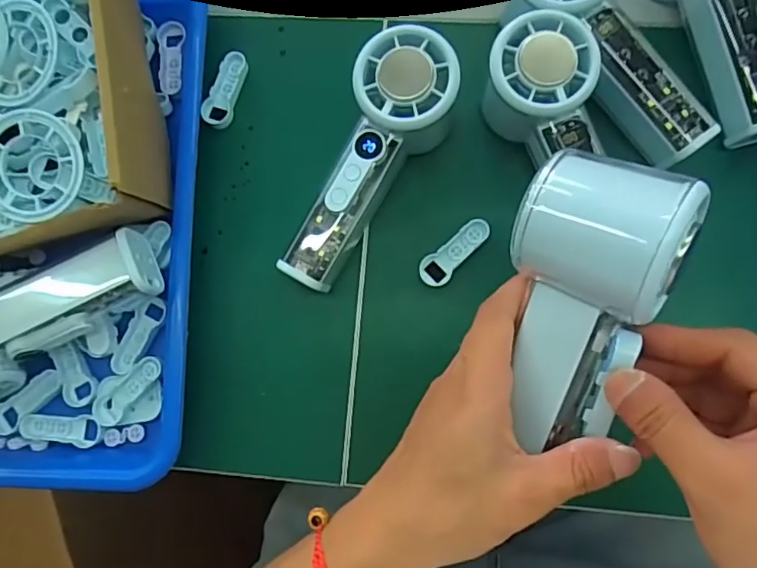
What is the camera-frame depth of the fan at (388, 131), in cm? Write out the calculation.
Edge pixels: (427, 26), (322, 292)
Actual size across the view ≈ 16.4 cm
Size in the image = sqrt((427 - 322)^2 + (292 - 26)^2) = 286 px
Focal length ≈ 570 px
Distance = focal length * actual size / size in the image = 570 * 16.4 / 286 = 32.7 cm
